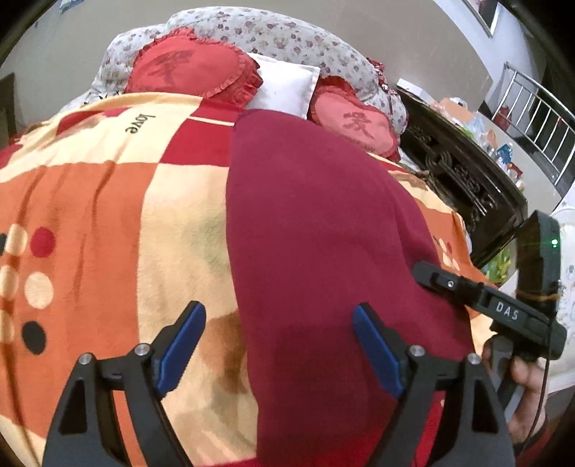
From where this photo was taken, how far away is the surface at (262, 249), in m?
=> 0.122 m
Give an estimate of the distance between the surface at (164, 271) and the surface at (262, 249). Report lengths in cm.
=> 7.8 cm
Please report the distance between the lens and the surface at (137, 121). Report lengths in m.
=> 0.203 m
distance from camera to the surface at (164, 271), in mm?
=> 144 mm
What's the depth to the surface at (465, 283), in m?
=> 0.120 m
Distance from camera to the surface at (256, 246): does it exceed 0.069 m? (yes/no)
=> yes
